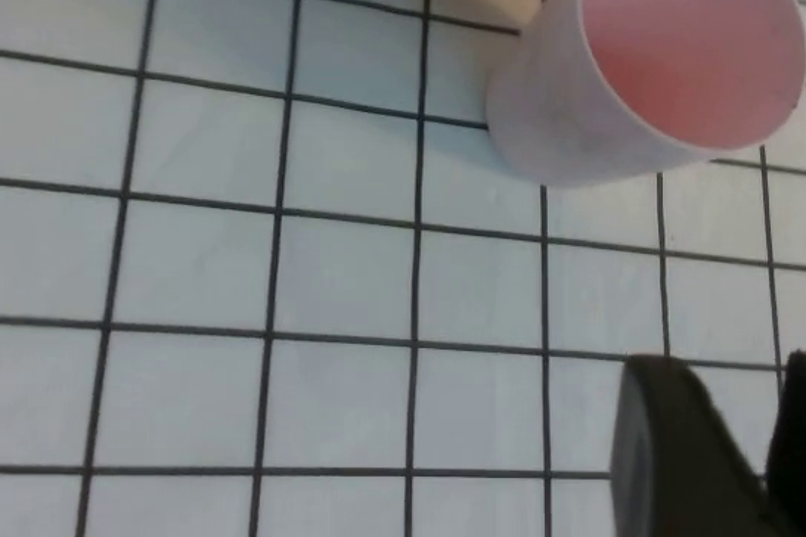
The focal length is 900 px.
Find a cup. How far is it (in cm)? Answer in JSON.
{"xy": [662, 58], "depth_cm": 33.0}
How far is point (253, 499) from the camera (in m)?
0.289
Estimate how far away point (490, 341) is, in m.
0.328
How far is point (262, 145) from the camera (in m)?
0.318
